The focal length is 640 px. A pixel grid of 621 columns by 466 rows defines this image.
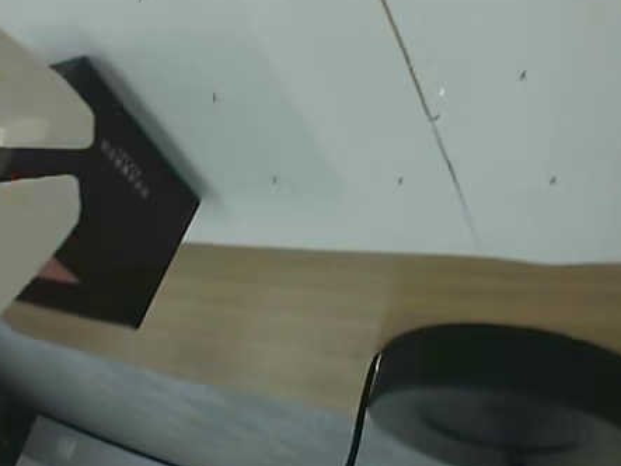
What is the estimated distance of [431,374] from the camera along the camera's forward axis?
0.29 metres

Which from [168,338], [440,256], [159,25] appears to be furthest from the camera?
[168,338]

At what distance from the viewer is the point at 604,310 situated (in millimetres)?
242

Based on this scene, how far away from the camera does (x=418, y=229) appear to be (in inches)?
9.39

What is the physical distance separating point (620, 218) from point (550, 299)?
66 mm

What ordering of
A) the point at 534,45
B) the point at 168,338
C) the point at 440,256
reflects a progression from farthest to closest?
the point at 168,338, the point at 440,256, the point at 534,45

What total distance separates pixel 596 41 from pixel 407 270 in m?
0.15

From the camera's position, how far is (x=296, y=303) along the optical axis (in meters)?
0.34

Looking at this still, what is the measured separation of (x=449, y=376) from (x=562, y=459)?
0.344 ft

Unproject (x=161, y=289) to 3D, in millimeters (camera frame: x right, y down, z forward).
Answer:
(-93, 36, 394)

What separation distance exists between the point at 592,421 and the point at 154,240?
0.21 metres

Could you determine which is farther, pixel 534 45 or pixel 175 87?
pixel 175 87

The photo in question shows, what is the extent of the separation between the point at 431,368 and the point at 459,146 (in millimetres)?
133

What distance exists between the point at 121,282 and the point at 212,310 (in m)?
0.16

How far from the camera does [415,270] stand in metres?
0.27

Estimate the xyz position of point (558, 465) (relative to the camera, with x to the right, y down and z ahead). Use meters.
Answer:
(0.143, 0.134, 0.325)

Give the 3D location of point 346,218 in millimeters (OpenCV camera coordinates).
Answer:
(14, -6, 249)

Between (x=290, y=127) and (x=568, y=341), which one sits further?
(x=568, y=341)

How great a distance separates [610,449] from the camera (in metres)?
0.28

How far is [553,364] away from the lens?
26.4 cm

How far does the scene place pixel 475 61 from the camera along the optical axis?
0.526 ft

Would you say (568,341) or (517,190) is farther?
(568,341)

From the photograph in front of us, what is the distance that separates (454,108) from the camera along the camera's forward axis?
0.18m
